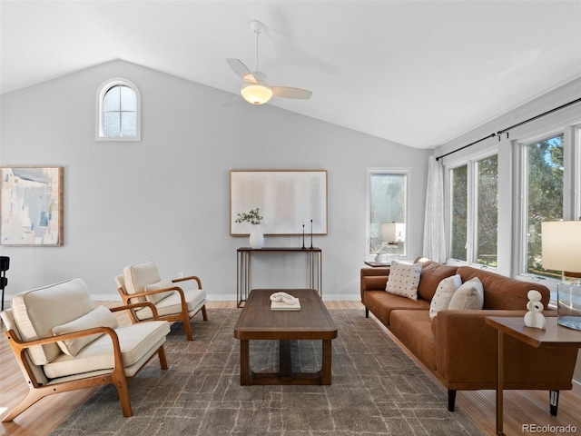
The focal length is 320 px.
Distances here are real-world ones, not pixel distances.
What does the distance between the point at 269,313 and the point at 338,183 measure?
9.66 feet

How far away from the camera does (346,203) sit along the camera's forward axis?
5.21 metres

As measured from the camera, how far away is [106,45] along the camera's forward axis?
4664 millimetres

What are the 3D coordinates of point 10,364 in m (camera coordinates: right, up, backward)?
(-2.53, -1.33, -2.88)

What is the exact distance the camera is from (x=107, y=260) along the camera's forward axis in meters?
5.16

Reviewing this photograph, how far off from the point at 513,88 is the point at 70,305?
414 centimetres

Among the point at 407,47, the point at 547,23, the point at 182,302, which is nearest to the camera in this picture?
the point at 547,23

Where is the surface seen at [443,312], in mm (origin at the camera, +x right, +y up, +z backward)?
(1012, -628, -2107)

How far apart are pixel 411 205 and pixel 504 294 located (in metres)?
3.01

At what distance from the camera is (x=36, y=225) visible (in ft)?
16.6

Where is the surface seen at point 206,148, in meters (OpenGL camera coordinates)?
(-1.36, 1.13, -5.17)

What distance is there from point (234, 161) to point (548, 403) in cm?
458

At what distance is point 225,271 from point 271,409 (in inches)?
126

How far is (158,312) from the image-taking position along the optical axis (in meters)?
3.43

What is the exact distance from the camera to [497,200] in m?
3.60

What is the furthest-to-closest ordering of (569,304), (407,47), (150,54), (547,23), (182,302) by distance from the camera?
(150,54)
(182,302)
(407,47)
(547,23)
(569,304)

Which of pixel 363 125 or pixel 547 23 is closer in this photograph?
pixel 547 23

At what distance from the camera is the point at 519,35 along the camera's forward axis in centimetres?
232

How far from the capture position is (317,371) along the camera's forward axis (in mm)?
2598

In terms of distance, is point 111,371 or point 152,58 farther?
point 152,58

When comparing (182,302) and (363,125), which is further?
(363,125)

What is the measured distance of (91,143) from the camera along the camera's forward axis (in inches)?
203

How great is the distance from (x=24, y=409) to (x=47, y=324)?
523 mm
